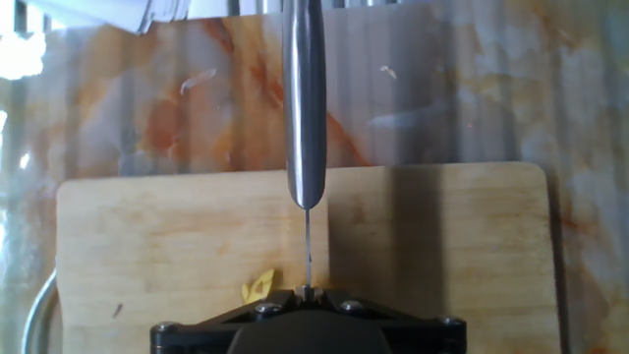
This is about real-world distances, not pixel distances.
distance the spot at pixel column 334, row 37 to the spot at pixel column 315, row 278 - 17.7 centimeters
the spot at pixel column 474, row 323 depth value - 29.8 centimeters
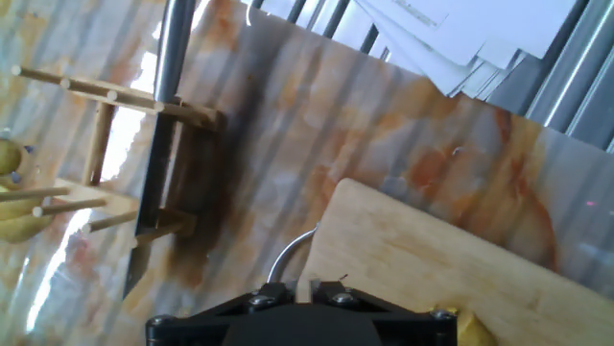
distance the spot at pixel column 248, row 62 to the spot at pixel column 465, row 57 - 21.0 centimeters
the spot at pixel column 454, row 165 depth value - 41.6 centimeters
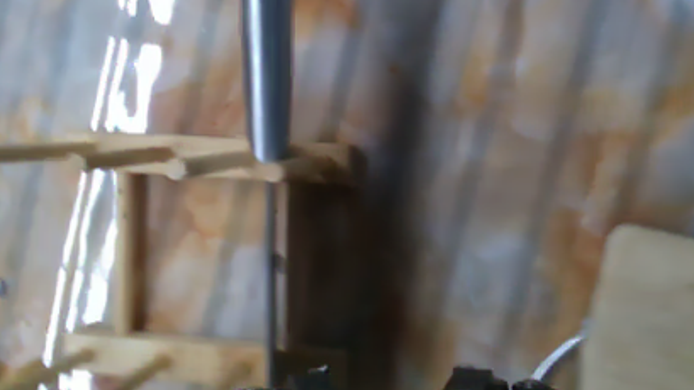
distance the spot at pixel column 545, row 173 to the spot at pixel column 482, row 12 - 9.0 centimeters
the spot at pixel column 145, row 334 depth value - 44.1 centimeters
